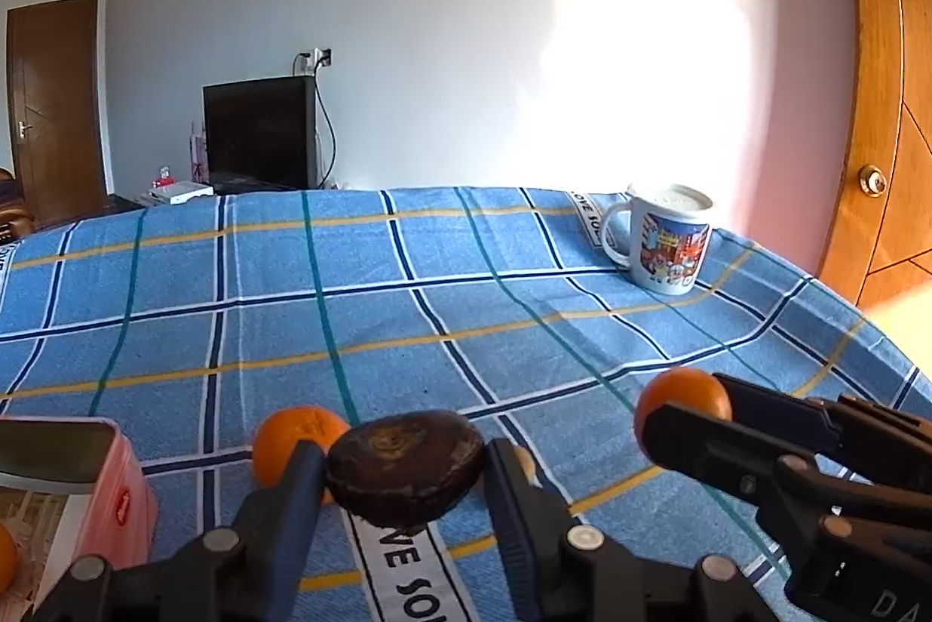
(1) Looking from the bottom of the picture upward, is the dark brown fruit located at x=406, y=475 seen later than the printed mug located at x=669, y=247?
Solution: No.
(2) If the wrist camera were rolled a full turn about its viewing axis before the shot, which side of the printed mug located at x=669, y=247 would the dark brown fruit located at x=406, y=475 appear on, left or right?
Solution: Left.
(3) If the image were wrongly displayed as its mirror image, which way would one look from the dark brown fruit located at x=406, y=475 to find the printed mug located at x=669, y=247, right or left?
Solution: Left.
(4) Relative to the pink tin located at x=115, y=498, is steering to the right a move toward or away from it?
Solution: Away from.
